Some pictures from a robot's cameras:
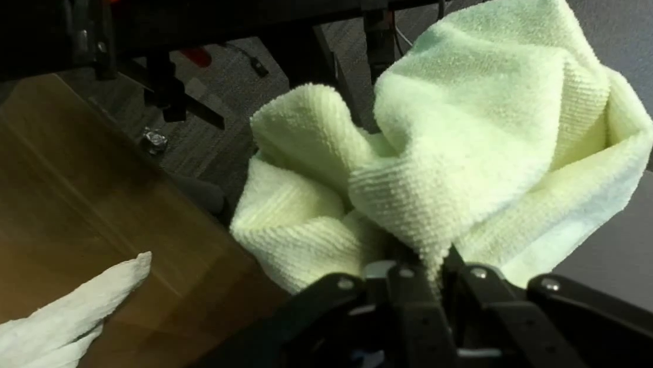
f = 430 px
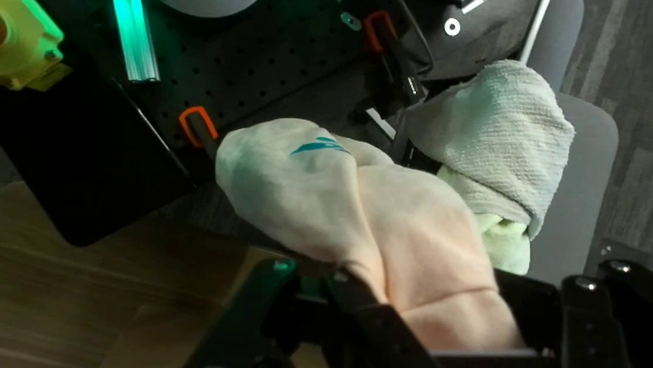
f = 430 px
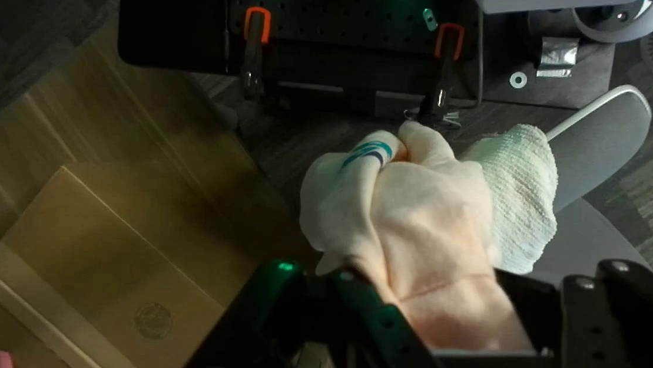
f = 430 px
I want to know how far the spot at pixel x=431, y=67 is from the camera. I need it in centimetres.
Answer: I'd say 51.9 cm.
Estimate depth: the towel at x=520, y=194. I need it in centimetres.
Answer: About 42.3 cm from the camera.
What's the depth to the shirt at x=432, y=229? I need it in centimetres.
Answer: Somewhere near 13.1 cm.
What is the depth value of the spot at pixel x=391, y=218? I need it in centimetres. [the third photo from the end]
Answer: Maybe 13.9 cm.
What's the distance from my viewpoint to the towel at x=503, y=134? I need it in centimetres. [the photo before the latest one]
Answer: I'd say 43.8 cm.
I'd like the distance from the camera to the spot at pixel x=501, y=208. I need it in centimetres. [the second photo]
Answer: It's about 43.0 cm away.
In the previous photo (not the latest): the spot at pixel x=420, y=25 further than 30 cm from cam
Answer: yes
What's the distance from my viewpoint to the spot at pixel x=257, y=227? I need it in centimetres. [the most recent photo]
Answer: Close to 82.5 cm.
